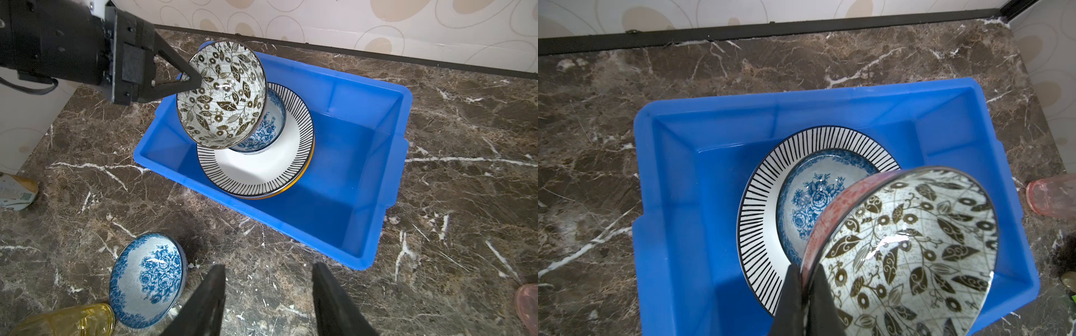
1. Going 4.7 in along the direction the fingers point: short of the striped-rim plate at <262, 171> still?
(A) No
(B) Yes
B
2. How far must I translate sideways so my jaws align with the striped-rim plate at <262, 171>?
Left 0.3 in.
